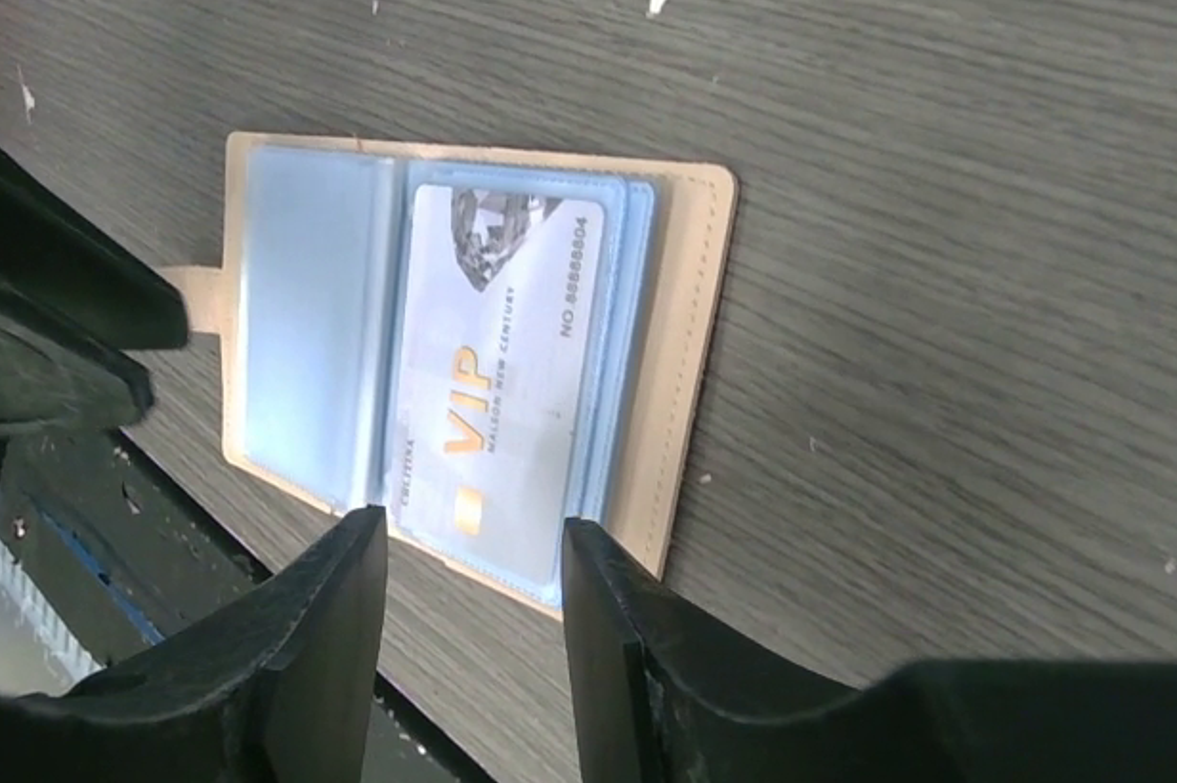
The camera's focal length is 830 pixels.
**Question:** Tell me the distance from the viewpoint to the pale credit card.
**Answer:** 18.5 centimeters

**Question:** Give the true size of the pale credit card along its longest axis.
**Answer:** 8.8 centimeters

